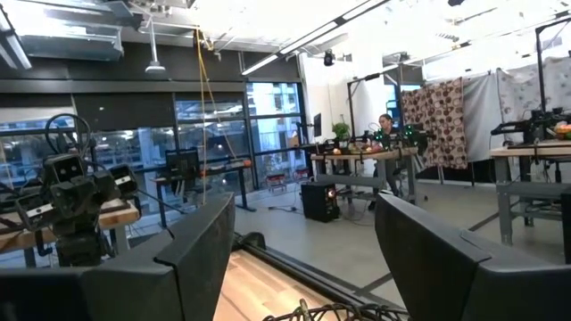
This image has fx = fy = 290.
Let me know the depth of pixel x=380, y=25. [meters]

4.535 m.

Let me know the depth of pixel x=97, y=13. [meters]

3.214 m.

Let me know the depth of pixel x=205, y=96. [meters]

4.789 m.

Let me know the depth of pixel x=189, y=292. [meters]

0.066 m.

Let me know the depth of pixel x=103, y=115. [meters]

4.009 m.

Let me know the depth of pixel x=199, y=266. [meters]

0.071 m.

